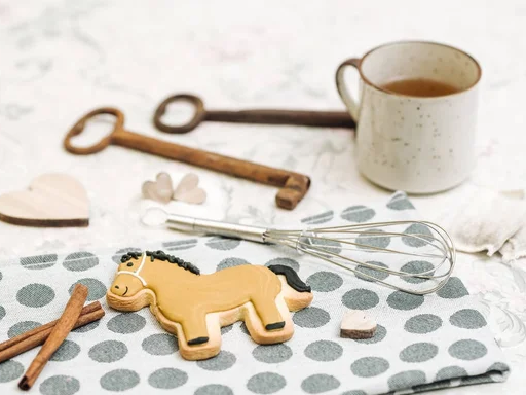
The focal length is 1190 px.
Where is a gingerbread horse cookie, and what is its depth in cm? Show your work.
Pixel: (210, 299)
Opposite edges: (111, 287), (306, 306)
Size in pixels = sqrt((306 - 111)**2 + (306 - 287)**2) = 196 px
Actual size ~ 10.6 cm
Distance from the camera = focal length * actual size / size in pixels = 1190 * 10.6 / 196 = 64.4 cm
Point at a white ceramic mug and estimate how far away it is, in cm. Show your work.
Pixel: (411, 119)
Opposite edges: (403, 41), (425, 192)
Size in pixels = sqrt((425 - 403)**2 + (192 - 41)**2) = 153 px
Actual size ~ 9.4 cm
Distance from the camera = focal length * actual size / size in pixels = 1190 * 9.4 / 153 = 73.1 cm
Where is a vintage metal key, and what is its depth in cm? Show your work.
Pixel: (193, 156)
Opposite edges: (74, 126), (306, 189)
Size in pixels = sqrt((306 - 74)**2 + (189 - 126)**2) = 240 px
Actual size ~ 15.5 cm
Distance from the camera = focal length * actual size / size in pixels = 1190 * 15.5 / 240 = 76.9 cm
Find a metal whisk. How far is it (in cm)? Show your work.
Pixel: (357, 248)
Opposite edges: (165, 221), (453, 262)
Size in pixels = sqrt((453 - 165)**2 + (262 - 221)**2) = 291 px
Actual size ~ 16.8 cm
Distance from the camera = focal length * actual size / size in pixels = 1190 * 16.8 / 291 = 68.7 cm
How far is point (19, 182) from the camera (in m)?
0.772
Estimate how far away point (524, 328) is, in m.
0.648
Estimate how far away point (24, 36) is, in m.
0.945
